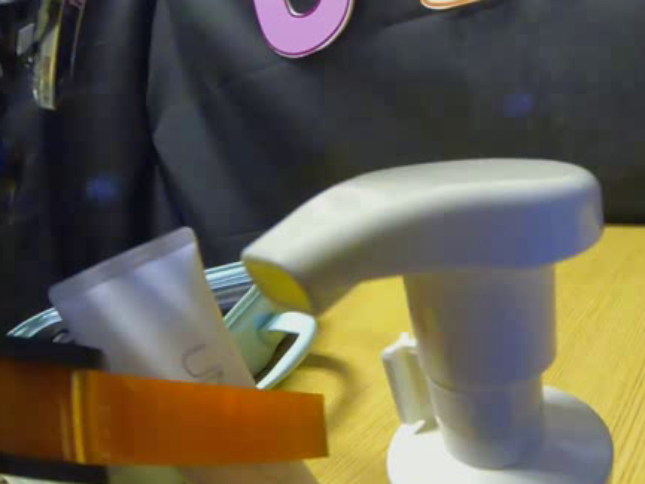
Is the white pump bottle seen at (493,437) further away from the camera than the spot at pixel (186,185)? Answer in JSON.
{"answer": false}
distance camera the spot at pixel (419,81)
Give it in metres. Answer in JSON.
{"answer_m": 0.620}
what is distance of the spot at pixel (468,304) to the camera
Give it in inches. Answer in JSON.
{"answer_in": 2.6}
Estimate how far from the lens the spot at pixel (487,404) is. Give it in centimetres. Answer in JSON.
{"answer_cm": 7.1}
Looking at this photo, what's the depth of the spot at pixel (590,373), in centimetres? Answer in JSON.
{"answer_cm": 26.6}
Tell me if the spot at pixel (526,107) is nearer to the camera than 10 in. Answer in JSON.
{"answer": false}
